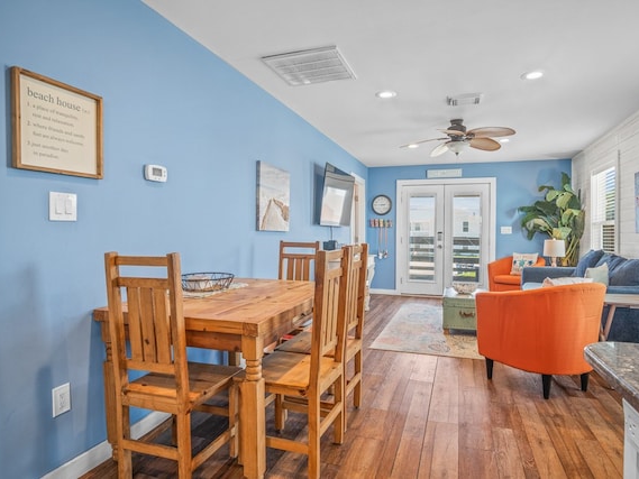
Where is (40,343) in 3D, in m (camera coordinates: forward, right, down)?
(1.68, -1.15, 0.43)

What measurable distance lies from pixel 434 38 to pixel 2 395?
285cm

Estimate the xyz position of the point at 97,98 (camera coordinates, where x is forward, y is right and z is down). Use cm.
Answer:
(189, -104, -66)

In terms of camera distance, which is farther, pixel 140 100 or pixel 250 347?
pixel 140 100

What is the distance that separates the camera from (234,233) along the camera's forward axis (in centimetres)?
304

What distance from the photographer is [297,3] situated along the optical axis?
2.15 m

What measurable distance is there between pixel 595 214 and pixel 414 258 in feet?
9.29

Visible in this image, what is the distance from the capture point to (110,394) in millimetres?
1871

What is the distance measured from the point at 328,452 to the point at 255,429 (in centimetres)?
60

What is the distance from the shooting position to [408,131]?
4745mm

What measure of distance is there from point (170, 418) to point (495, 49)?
3.12 m

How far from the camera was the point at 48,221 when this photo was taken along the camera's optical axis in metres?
1.70

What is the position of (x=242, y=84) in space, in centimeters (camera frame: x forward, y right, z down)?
(312, -60, -121)

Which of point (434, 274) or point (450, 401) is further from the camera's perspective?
point (434, 274)

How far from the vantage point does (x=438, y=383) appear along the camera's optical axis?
9.73 ft

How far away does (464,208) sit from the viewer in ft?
22.3

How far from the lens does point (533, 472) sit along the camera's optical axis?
1.84 metres

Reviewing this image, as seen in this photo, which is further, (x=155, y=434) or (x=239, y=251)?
(x=239, y=251)

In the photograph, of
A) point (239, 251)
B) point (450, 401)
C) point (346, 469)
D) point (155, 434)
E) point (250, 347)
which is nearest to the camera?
point (250, 347)

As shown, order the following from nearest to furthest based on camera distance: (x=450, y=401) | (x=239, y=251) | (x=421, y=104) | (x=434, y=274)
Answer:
(x=450, y=401)
(x=239, y=251)
(x=421, y=104)
(x=434, y=274)

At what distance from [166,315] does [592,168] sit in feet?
19.0

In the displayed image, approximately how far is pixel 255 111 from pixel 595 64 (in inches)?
102

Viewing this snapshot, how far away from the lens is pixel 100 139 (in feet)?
6.25
